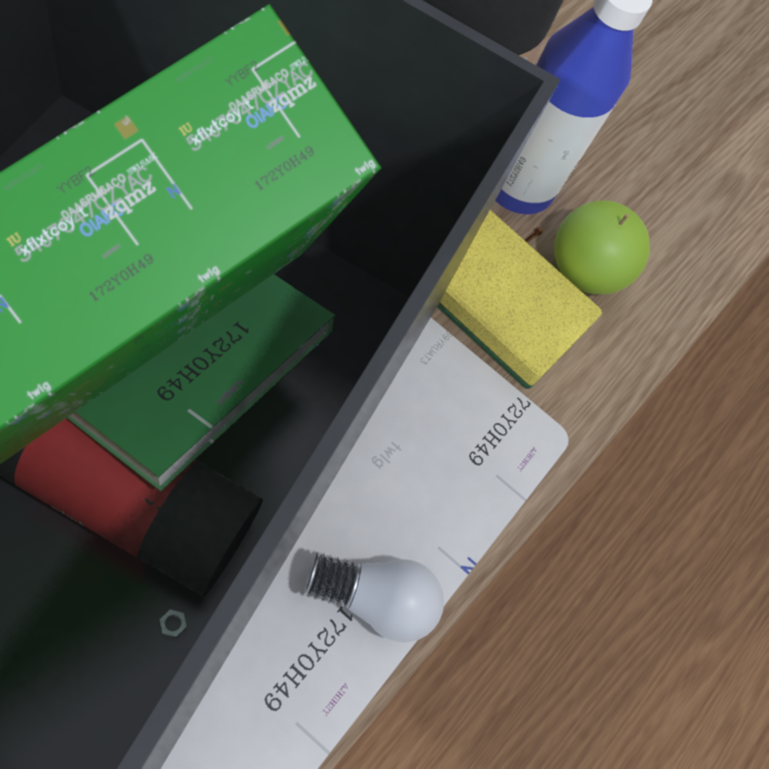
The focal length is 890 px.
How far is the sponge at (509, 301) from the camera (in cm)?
63.5
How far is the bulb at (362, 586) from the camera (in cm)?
48.4
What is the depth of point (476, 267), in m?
0.60
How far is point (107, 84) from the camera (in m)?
0.57
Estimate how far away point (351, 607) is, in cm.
48.9
